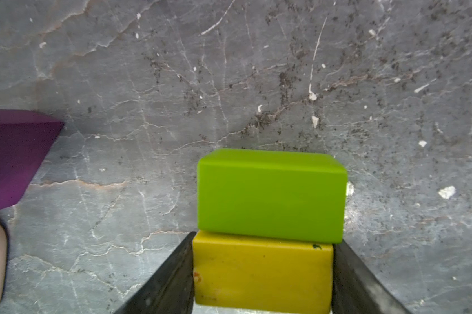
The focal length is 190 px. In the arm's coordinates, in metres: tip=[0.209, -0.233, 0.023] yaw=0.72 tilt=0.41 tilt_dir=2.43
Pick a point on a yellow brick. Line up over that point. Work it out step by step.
Yellow brick: at (263, 271)
Going straight down, the gripper lands at: (262, 244)
Gap right in the picture ≈ 0.002 m
Gap up in the picture ≈ 0.002 m
Picture right, in the arm's axes = (cos(yaw), sin(yaw)) = (cos(0.72), sin(0.72)) = (0.752, 0.659)
Picture up, in the arm's axes = (-sin(yaw), cos(yaw)) = (-0.659, 0.752)
Move = gap right × picture right + gap up × picture up = 0.002 × (0.752, 0.659) + 0.002 × (-0.659, 0.752) = (0.000, 0.003) m
New position = tip + move = (0.209, -0.233) + (0.000, 0.003) = (0.209, -0.230) m
Distance to move = √(0.000² + 0.003²) = 0.003 m
Lined up to begin with (within 0.02 m)? 0.003 < 0.02, so yes
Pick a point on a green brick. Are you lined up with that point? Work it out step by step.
Green brick: at (271, 195)
Going straight down, the gripper lands at: (262, 244)
Gap right in the picture ≈ 0.004 m
Gap up in the picture ≈ 0.031 m
Picture right, in the arm's axes = (cos(yaw), sin(yaw)) = (cos(0.72), sin(0.72)) = (0.752, 0.659)
Picture up, in the arm's axes = (-sin(yaw), cos(yaw)) = (-0.659, 0.752)
Move = gap right × picture right + gap up × picture up = 0.004 × (0.752, 0.659) + 0.031 × (-0.659, 0.752) = (-0.017, 0.026) m
New position = tip + move = (0.209, -0.233) + (-0.017, 0.026) = (0.192, -0.207) m
Distance to move = √((-0.017)² + 0.026²) = 0.031 m
Lined up (within 0.02 m)? 0.031 ≥ 0.02, so no
